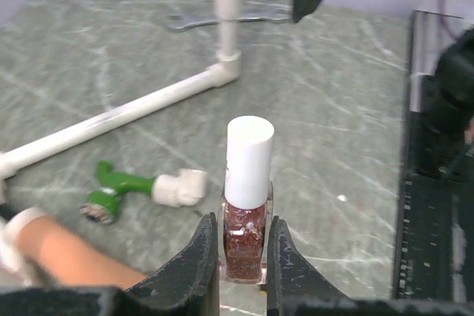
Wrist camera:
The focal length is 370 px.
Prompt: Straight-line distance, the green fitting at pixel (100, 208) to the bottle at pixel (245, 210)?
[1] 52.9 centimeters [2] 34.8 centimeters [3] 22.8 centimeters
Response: 2

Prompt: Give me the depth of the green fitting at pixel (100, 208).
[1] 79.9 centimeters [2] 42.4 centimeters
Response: 2

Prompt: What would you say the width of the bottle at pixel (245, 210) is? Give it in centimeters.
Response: 1.8 centimeters

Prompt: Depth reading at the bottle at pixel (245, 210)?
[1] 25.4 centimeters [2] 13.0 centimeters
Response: 2

